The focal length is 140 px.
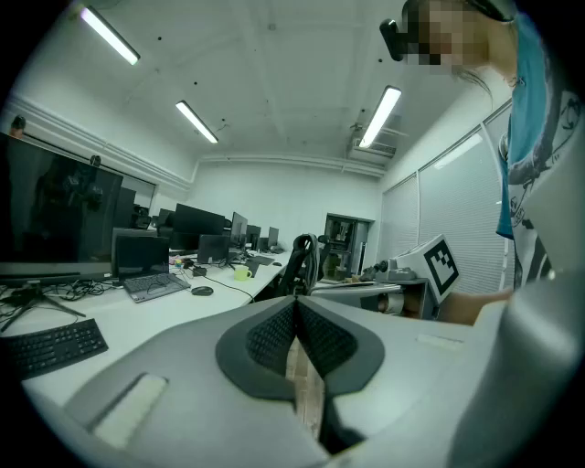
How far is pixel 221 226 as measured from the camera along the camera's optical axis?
4.586ft

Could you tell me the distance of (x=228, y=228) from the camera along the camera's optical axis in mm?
2674

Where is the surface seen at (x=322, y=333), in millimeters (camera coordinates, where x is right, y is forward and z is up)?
(17, 71, -61)

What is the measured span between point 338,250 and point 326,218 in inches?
34.45

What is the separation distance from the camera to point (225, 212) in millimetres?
3241

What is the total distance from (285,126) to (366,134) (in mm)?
1649

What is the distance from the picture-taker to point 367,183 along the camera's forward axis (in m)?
2.999

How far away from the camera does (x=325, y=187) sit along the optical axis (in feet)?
10.120

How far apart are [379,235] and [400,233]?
0.750 meters

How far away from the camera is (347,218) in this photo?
3.125 m

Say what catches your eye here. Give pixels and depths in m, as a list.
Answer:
- mouse (202, 292): 0.565 m

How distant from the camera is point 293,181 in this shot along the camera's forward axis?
10.360 ft

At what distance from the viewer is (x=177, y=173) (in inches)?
106.42

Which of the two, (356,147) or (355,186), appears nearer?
(356,147)

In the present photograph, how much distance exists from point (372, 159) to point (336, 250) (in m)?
2.297

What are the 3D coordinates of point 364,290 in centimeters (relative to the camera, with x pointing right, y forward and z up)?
(7.6, 13.4, -6.4)

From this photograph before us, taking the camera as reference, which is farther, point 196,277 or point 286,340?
point 196,277

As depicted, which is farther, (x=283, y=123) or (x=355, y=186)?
(x=355, y=186)
